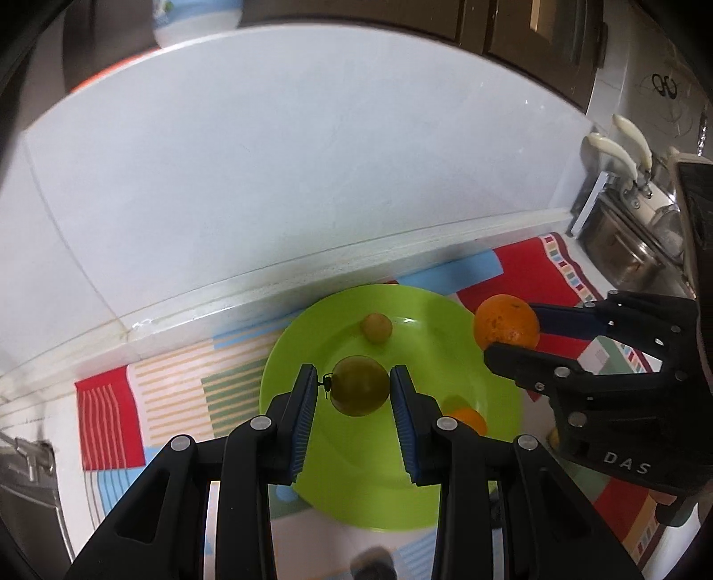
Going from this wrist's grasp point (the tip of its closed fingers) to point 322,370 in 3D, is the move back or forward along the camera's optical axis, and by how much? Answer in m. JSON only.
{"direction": "forward", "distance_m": 0.091}

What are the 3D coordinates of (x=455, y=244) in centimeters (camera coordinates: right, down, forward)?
(11.6, -6.5, 29.0)

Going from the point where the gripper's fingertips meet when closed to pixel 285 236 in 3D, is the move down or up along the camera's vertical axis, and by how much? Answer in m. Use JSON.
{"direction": "up", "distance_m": 0.087}

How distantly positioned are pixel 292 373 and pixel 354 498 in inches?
4.21

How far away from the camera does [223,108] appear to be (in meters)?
0.114

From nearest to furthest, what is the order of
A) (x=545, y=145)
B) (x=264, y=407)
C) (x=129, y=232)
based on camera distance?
1. (x=129, y=232)
2. (x=264, y=407)
3. (x=545, y=145)

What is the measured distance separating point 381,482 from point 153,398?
0.677ft

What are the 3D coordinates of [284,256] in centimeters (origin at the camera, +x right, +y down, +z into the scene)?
(-5.7, -3.9, 22.2)

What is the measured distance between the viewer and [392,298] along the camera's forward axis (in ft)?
0.856

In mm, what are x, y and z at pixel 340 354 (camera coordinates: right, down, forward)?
(-11, 45, 233)

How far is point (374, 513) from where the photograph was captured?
14.4cm

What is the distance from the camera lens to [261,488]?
55 millimetres

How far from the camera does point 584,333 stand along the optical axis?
0.111 metres

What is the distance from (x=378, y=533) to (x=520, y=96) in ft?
1.312

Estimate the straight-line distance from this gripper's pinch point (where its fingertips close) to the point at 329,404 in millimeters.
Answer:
89

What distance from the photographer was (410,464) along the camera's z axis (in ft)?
0.227

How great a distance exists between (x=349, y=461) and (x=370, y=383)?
0.353 feet

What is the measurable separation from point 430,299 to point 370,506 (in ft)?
0.633

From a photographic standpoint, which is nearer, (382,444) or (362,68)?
(362,68)

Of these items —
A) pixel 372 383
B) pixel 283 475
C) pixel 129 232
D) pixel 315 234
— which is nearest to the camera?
pixel 283 475

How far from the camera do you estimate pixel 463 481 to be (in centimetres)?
5.3

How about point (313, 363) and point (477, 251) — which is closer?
point (313, 363)

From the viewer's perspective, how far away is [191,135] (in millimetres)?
117

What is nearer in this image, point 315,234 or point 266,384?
point 266,384

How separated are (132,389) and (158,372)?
0.120ft

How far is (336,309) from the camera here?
0.247 meters

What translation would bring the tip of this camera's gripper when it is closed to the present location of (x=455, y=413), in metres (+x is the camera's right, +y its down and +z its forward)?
(0.077, 0.048, 0.052)
